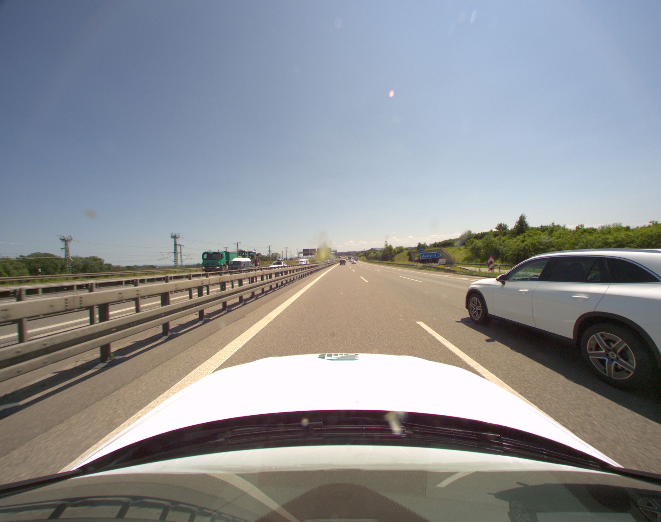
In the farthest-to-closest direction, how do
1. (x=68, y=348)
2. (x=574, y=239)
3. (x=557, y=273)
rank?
(x=574, y=239), (x=557, y=273), (x=68, y=348)

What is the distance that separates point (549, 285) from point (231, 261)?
38648mm

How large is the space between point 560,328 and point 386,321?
3319 millimetres

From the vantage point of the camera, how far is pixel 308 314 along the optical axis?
22.9 ft

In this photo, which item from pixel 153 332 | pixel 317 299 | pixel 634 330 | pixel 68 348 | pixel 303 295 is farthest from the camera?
pixel 303 295

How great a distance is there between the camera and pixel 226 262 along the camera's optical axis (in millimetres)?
35119

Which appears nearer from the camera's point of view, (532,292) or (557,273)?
(557,273)

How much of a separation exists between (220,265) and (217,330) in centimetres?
3200

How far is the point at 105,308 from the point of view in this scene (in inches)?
153

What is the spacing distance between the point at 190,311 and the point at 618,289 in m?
6.92

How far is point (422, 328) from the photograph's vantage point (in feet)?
18.1

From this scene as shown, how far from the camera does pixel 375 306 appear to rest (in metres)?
8.20

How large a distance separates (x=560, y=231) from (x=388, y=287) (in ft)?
140

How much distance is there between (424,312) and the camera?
7.03 m

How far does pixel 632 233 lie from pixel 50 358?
39618mm

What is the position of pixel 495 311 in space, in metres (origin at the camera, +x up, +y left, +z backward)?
(-1.04, -3.29, -5.08)

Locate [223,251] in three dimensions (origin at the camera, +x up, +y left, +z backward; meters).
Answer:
(1.11, 15.83, -35.04)

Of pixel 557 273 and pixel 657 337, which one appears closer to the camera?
pixel 657 337

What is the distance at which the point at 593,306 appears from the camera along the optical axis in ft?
10.3

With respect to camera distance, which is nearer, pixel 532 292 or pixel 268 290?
pixel 532 292

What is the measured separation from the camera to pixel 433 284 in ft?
49.7

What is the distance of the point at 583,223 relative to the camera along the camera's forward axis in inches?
1554

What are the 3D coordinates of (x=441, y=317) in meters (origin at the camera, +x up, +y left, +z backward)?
(-1.47, -2.71, -6.32)
